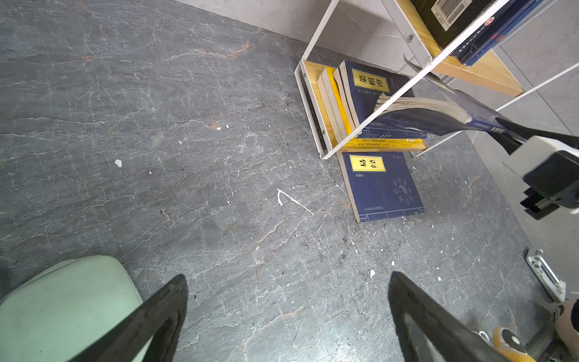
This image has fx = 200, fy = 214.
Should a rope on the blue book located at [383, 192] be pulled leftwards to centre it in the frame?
yes

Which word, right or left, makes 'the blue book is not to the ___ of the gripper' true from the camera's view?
left

